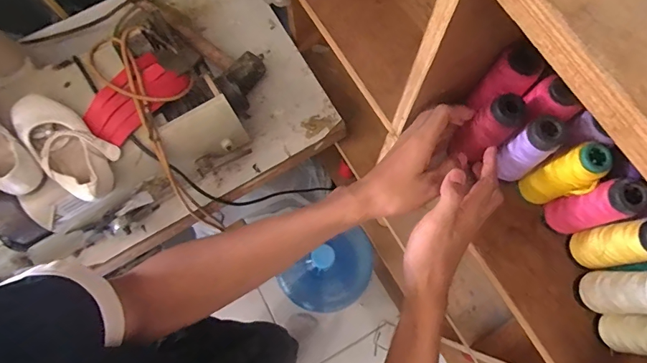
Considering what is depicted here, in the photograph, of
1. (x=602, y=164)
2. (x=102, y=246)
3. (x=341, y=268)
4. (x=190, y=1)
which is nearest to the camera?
(x=602, y=164)

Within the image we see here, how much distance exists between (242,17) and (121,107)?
0.333m

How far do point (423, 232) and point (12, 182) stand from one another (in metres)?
0.544

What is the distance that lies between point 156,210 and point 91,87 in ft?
0.748

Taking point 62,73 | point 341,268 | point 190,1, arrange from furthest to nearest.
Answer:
point 341,268 > point 190,1 > point 62,73

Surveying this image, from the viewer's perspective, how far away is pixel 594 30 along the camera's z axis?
0.191 meters

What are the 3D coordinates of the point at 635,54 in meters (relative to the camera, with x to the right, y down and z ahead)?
(0.150, -0.061, 0.188)

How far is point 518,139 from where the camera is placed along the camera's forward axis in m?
0.384

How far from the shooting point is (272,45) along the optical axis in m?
0.791

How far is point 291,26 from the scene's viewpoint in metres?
0.764

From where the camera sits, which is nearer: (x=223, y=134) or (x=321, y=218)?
(x=321, y=218)

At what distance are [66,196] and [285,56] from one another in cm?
44.1

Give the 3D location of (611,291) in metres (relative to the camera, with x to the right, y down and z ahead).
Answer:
(0.272, 0.103, 0.374)

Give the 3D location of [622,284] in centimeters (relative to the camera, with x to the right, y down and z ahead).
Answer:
(27.5, 9.5, 36.5)

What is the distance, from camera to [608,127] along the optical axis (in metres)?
0.200

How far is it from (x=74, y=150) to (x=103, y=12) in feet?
1.171

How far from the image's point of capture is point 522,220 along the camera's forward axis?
18.05 inches

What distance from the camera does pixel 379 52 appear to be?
502mm

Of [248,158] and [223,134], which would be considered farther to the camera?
[248,158]

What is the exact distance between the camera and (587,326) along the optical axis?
0.423 metres

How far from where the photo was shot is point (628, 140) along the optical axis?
19.5 cm

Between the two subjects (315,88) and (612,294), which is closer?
(612,294)

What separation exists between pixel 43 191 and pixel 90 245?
0.155 metres
